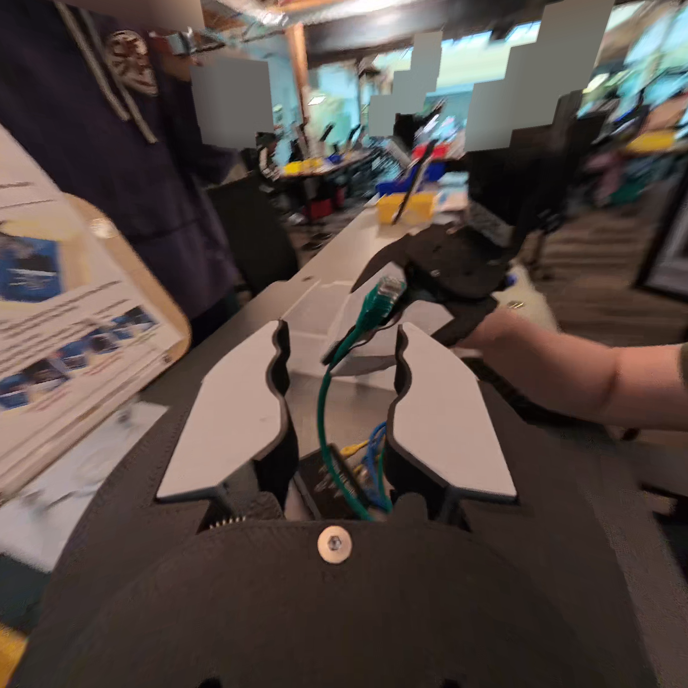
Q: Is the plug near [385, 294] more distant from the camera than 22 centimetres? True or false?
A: false
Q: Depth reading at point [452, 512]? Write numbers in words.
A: six centimetres
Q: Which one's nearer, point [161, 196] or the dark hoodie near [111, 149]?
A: the dark hoodie near [111, 149]
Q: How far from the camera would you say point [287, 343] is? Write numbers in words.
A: twelve centimetres
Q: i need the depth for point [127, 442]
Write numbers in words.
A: forty-four centimetres
